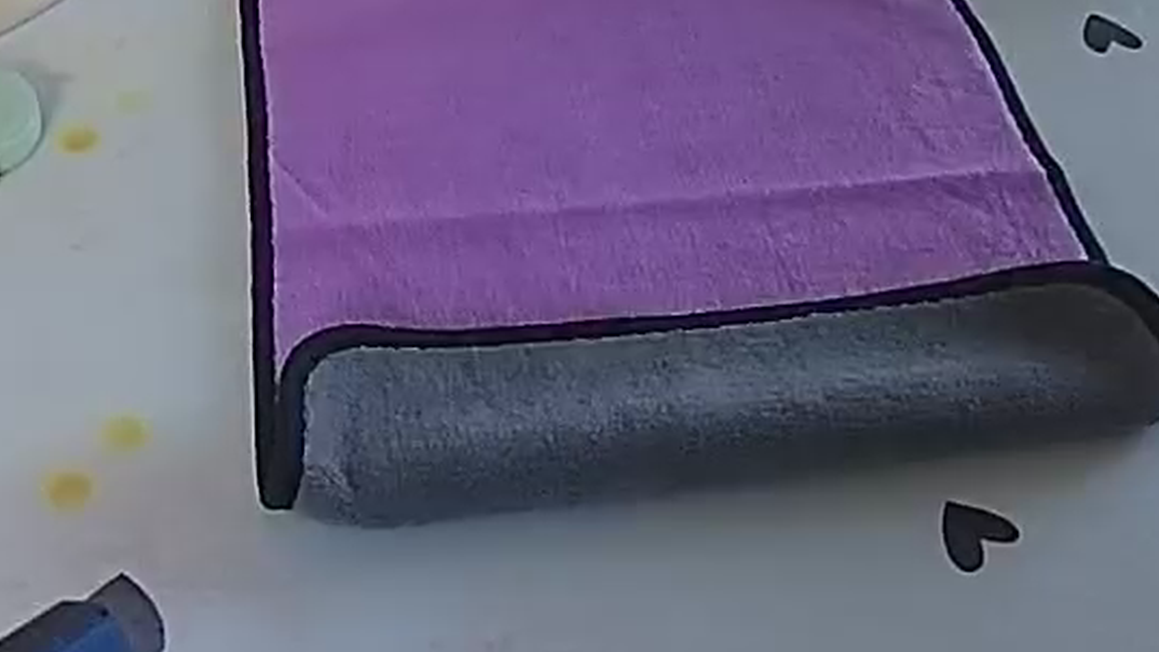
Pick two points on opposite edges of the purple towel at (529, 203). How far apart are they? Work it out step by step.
True span: about 29.2 cm
Opposite edges: (254, 231), (1042, 153)
Span in the image = sqrt((1042 - 254)^2 + (231 - 153)^2) = 792 px
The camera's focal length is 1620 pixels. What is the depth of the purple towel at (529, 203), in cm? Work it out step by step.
Depth = focal length * true span / span in the image = 1620 * 29.2 / 792 = 59.7 cm
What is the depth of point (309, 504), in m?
0.442
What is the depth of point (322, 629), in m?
0.431
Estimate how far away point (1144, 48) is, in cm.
66.5
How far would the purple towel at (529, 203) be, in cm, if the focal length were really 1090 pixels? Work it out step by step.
Depth = focal length * true span / span in the image = 1090 * 29.2 / 792 = 40.2 cm
